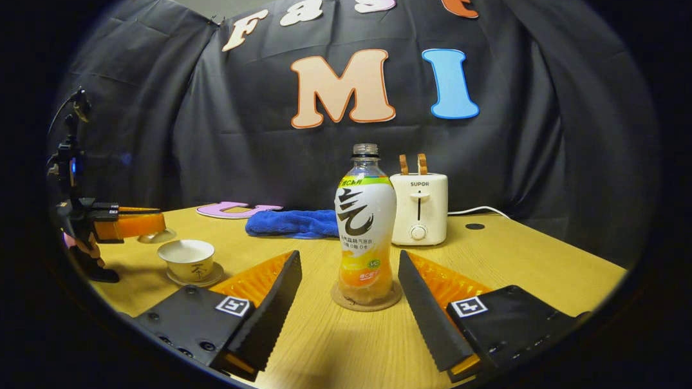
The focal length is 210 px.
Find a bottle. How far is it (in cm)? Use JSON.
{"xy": [364, 196], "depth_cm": 20.1}
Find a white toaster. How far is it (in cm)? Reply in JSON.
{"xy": [424, 217], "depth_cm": 41.8}
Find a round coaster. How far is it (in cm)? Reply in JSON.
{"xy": [382, 304], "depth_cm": 20.1}
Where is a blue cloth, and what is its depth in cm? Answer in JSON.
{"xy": [295, 223], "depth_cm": 49.8}
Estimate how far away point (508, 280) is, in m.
0.20
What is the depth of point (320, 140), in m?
0.79
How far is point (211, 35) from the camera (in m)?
0.85
